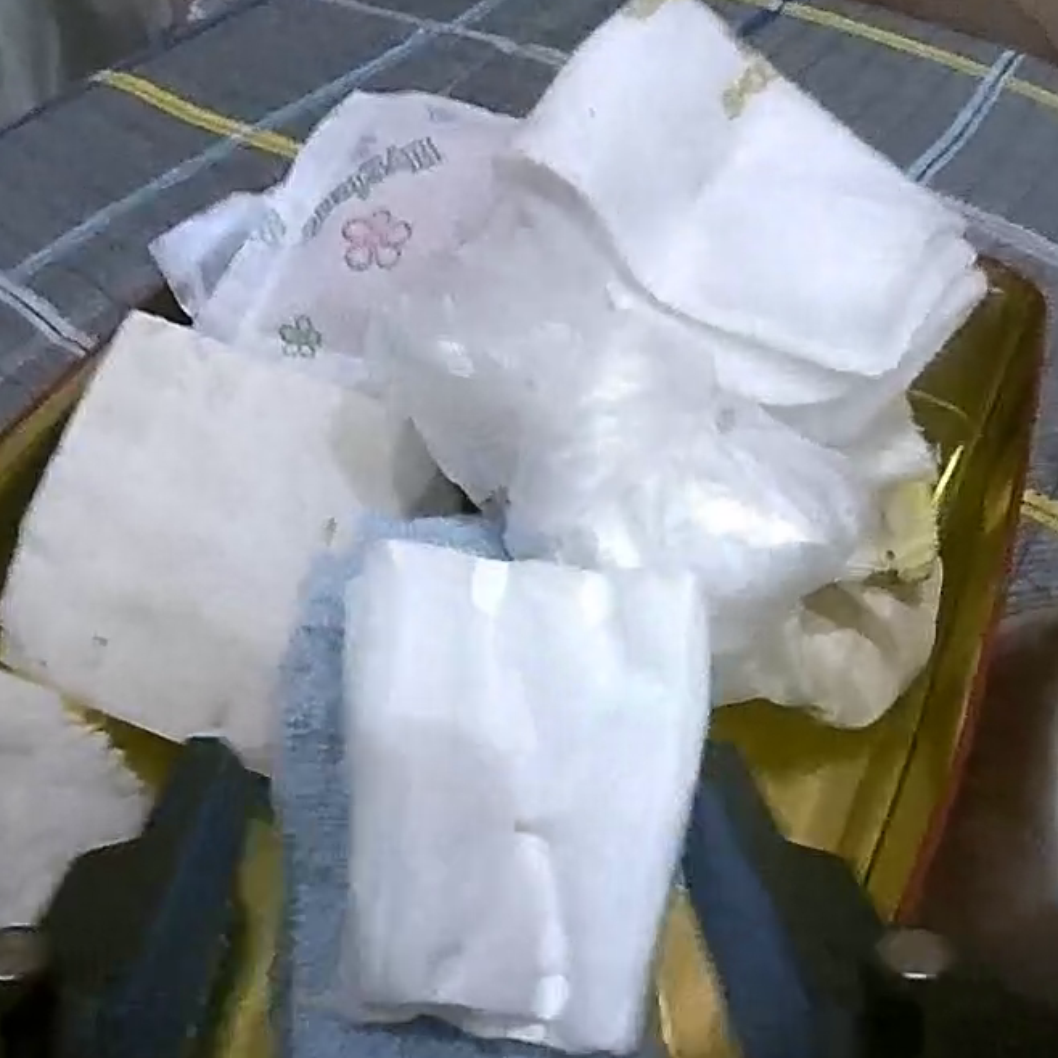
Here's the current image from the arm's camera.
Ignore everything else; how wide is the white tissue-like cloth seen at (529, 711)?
4.2 cm.

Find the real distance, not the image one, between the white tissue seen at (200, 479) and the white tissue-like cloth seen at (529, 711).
7.6 cm.

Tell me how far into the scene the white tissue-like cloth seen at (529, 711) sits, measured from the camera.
12.0 cm.

